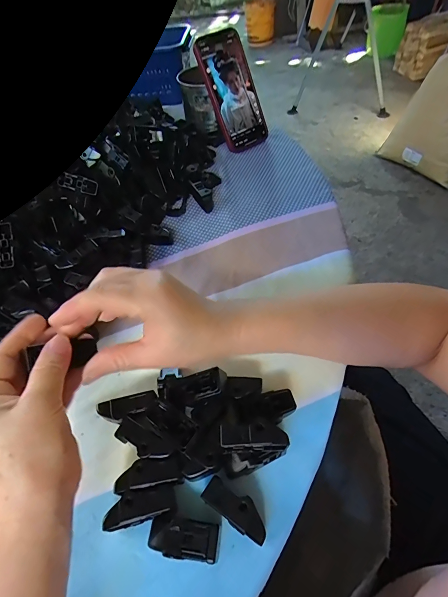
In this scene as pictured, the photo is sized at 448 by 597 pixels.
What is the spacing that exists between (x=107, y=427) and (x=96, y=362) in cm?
8.3

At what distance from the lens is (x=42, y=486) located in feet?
0.596

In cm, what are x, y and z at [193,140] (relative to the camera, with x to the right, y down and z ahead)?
(-4.7, -24.6, 51.6)

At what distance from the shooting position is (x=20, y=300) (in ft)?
1.063

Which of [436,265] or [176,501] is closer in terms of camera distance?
[176,501]

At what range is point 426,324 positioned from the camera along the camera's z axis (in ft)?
0.891

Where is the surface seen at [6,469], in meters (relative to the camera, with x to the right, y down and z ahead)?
(-0.118, 0.093, 0.179)

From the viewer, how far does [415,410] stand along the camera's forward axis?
53.3cm

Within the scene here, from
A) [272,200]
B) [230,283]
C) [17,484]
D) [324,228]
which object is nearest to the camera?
[17,484]

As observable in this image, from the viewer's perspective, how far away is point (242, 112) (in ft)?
1.732

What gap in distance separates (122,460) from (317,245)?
0.297m

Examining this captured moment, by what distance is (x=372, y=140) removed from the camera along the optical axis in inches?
82.44

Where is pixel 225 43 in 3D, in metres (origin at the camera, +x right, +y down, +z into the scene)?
(0.002, -0.383, 0.498)

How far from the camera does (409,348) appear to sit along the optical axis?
277 millimetres

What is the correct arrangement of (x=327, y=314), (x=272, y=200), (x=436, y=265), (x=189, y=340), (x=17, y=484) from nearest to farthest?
(x=17, y=484), (x=189, y=340), (x=327, y=314), (x=272, y=200), (x=436, y=265)

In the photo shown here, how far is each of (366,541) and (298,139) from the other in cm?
240.2

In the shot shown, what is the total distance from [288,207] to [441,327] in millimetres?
244

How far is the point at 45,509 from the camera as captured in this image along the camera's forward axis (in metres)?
0.181

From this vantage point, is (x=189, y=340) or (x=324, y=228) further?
(x=324, y=228)

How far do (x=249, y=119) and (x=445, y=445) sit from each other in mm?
582

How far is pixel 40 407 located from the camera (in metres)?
0.198

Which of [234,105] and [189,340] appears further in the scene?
[234,105]

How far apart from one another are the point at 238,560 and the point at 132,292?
19.4cm
